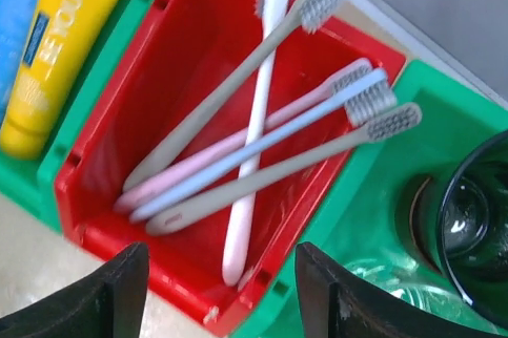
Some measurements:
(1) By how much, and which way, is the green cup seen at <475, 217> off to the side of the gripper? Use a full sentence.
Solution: The arm's lateral step to align the jaws with the green cup seen at <475, 217> is 14.1 centimeters to the right.
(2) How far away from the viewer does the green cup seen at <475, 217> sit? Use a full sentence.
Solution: Along the camera's viewing axis, the green cup seen at <475, 217> is 22.8 centimeters out.
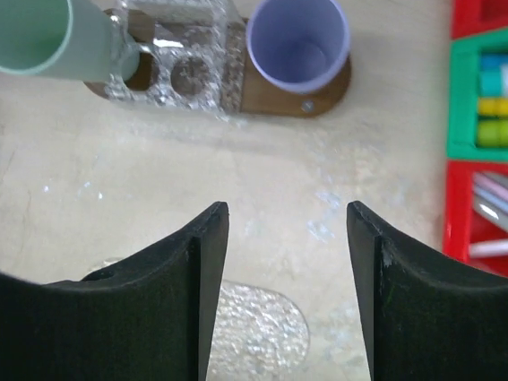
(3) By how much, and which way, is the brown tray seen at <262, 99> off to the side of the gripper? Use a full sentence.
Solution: The arm's lateral step to align the jaws with the brown tray is 2.8 centimeters to the left.
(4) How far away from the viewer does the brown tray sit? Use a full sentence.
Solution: Along the camera's viewing axis, the brown tray is 38.0 centimeters out.
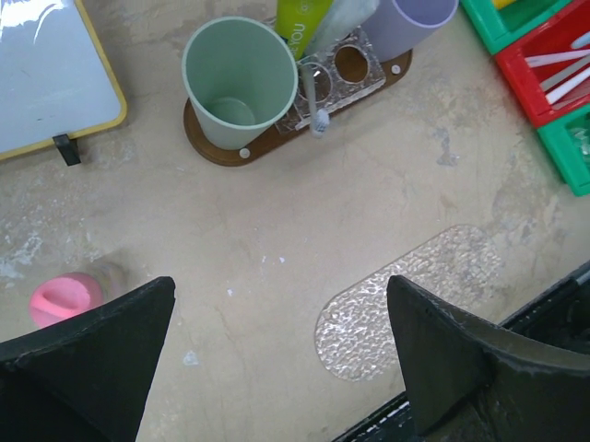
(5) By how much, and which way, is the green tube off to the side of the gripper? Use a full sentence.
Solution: The arm's lateral step to align the jaws with the green tube is 1.0 centimeters to the right.
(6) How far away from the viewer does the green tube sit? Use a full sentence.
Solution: Along the camera's viewing axis, the green tube is 29.1 centimeters out.
